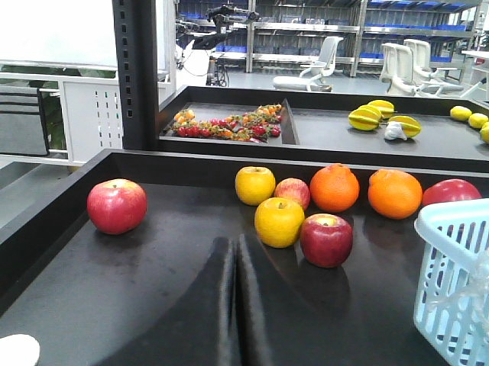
### Putting the dark red apple and the yellow fruit at column 279, row 216 in a lunchbox without changing their sideways order in the image, on which side does the dark red apple end up: right or left?
A. left
B. right
B

### If this photo were printed mirror-reversed across a two-page spread, which page would the dark red apple be on, left or right?
A. left
B. right
A

### If only the right half of the picture were blacked out, would the basket at column 452, row 297 be mostly blacked out too?
A. yes
B. no
A

